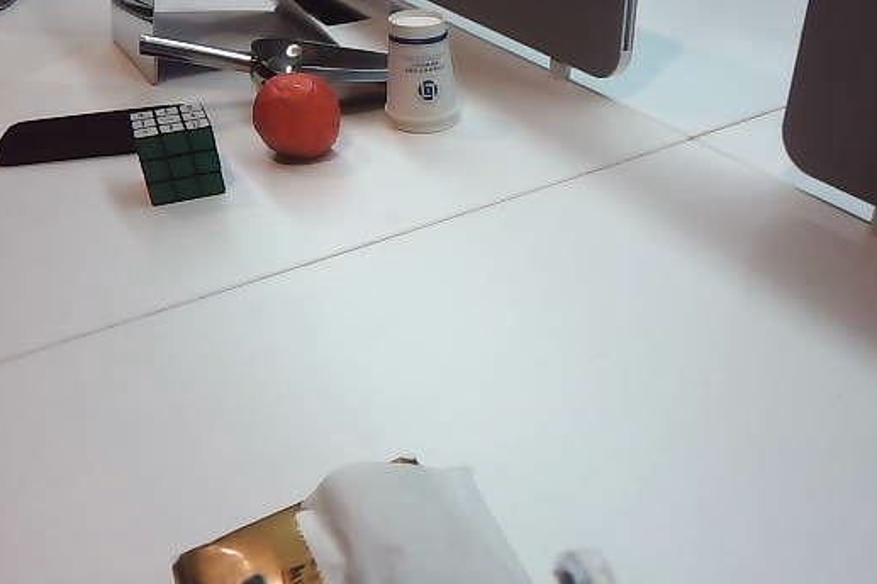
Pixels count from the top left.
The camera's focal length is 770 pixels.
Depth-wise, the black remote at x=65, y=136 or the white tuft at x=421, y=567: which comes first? The white tuft, it seems.
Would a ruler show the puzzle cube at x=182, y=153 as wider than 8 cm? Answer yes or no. No.
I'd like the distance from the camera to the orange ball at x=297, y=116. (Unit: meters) It's 0.652 m away.
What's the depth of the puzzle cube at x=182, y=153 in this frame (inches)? Around 23.9 in.
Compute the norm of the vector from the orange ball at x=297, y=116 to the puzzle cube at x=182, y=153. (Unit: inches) They're about 3.9 in apart.
